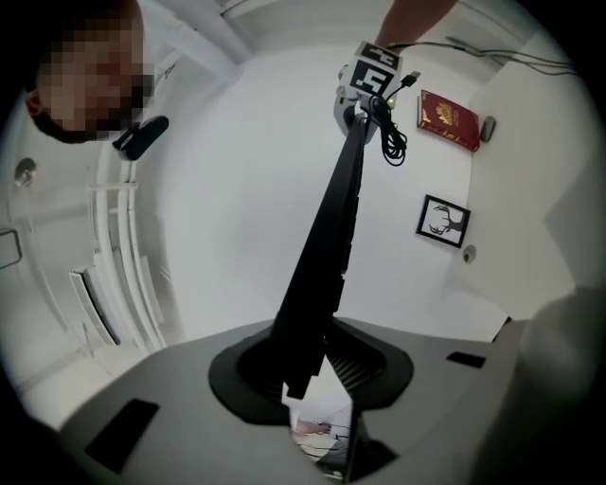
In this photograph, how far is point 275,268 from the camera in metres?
0.659

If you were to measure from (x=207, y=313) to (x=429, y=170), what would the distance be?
158.3 cm

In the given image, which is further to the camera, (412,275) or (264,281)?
(264,281)

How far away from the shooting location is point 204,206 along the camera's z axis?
0.736 metres

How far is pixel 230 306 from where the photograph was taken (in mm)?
823

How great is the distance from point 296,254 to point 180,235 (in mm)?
933

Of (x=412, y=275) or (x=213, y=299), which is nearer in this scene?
(x=412, y=275)

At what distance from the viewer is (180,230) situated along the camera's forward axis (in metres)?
0.858

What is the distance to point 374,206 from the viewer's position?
49.5 centimetres

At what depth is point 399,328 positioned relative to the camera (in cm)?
53.3

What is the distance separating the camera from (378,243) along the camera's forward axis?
0.513 meters

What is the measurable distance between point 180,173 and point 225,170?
1.639 feet

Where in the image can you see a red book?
(450, 118)

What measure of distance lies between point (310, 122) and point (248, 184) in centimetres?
38.8

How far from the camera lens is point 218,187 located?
678mm

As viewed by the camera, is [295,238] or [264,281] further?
[264,281]

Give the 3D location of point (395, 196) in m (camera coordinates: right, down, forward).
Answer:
(0.338, -0.175, 0.465)

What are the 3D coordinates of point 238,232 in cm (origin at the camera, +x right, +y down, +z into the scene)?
(-33.6, -5.6, 68.7)
